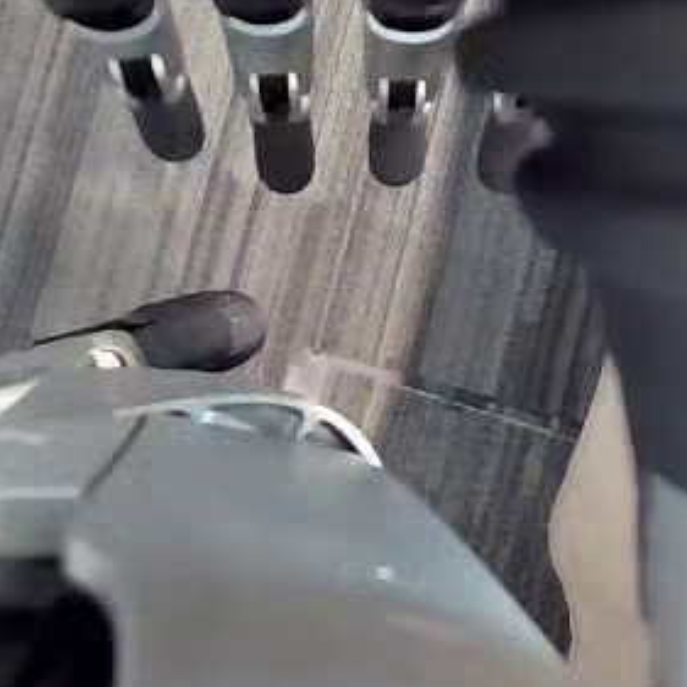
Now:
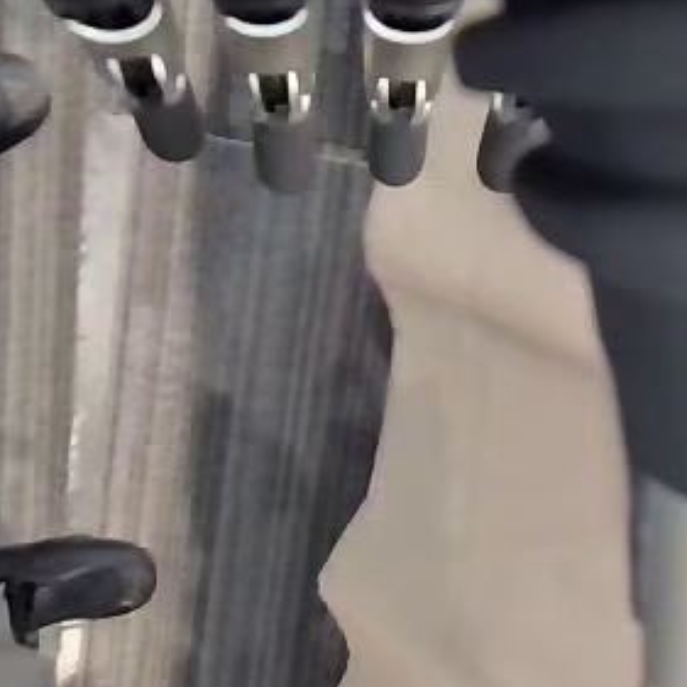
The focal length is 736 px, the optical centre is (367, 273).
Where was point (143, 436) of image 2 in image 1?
hidden
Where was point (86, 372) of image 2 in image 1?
hidden
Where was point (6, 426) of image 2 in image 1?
hidden
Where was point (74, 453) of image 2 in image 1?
hidden
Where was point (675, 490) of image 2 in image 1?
on the gripper
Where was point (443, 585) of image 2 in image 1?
out of view
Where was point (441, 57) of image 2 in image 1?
on the gripper
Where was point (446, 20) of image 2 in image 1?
on the gripper
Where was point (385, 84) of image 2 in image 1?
on the gripper
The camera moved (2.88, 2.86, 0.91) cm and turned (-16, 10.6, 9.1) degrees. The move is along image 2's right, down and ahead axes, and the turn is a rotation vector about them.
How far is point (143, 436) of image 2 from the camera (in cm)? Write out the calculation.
In image 1: hidden, so can't triangulate
Depth by eye ≈ 65.5 cm
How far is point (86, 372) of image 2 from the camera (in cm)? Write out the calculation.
In image 1: hidden, so can't triangulate
Depth by eye ≈ 62.7 cm
